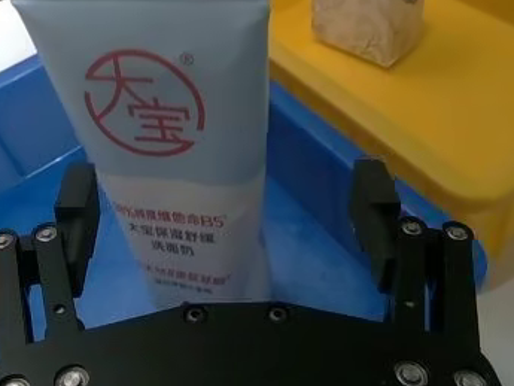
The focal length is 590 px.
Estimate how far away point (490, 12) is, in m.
0.371
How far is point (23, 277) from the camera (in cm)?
14.6
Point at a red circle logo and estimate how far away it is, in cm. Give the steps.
Position in the image: (125, 116)
Endpoints: (85, 102), (203, 102)
Span in pixels = 203 - 85 = 118 px
True span ≈ 3.4 cm
Depth = focal length · true span / span in pixels = 590 · 3.4 / 118 = 17.0 cm
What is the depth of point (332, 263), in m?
0.271
